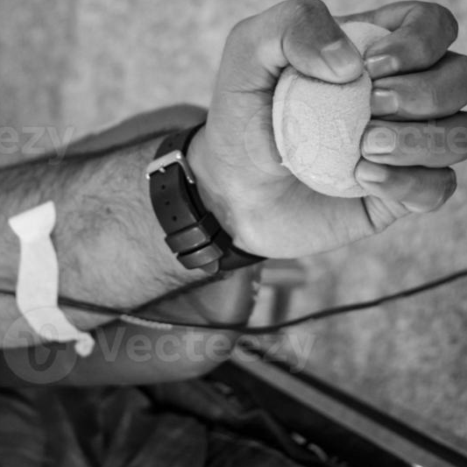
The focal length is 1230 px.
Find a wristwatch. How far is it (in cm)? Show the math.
Location: (189, 211)
Endpoints: (159, 145), (217, 271)
Size in pixels = sqrt((217 - 159)^2 + (271 - 145)^2) = 139 px
True size ≈ 5.1 cm
Depth = focal length * true size / size in pixels = 1230 * 5.1 / 139 = 45.1 cm
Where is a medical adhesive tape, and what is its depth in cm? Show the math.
Location: (43, 279)
Endpoints: (25, 210), (81, 356)
Size in pixels = sqrt((81 - 25)^2 + (356 - 210)^2) = 156 px
True size ≈ 6.4 cm
Depth = focal length * true size / size in pixels = 1230 * 6.4 / 156 = 50.5 cm
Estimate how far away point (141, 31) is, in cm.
73.2
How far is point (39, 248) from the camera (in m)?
0.507
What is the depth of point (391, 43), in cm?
38.5
